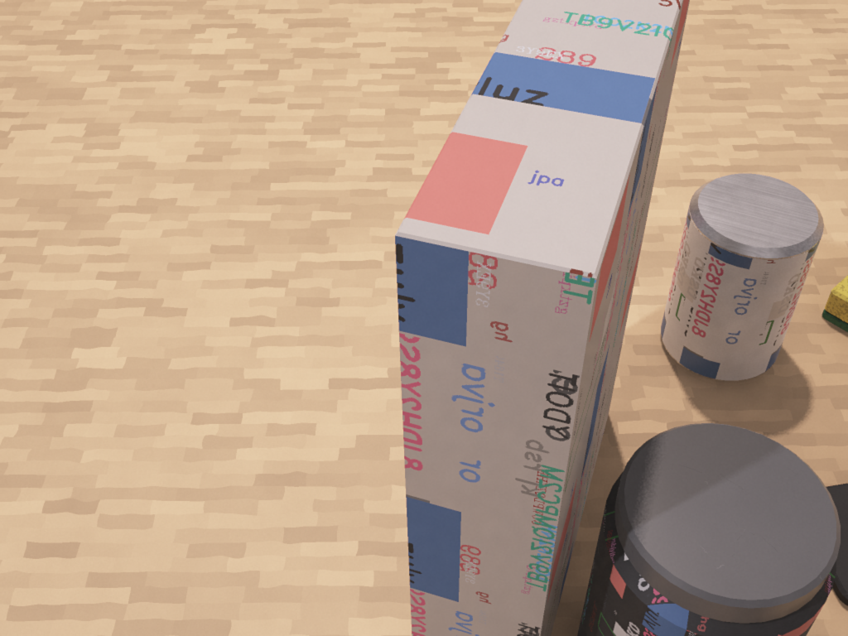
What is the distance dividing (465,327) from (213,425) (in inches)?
13.73

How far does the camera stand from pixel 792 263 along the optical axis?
0.535 metres

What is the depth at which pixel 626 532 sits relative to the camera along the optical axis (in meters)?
0.363

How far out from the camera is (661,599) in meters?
0.359

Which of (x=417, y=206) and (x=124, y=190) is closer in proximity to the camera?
(x=417, y=206)

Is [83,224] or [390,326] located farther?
[83,224]

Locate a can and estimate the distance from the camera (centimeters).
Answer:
(739, 275), 54.1 centimeters

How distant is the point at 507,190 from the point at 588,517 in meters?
0.314

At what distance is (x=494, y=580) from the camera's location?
1.193ft

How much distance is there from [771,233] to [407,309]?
0.329 metres

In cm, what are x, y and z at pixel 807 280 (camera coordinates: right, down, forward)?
(26.3, -2.6, 67.0)

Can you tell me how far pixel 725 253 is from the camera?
21.15 inches

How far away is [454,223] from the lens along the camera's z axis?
0.259m

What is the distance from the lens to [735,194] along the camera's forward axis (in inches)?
22.10

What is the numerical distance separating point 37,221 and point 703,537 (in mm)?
553

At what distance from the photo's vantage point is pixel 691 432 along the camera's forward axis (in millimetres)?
392

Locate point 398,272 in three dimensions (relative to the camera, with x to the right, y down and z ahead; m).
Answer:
(-0.007, -0.012, 0.267)
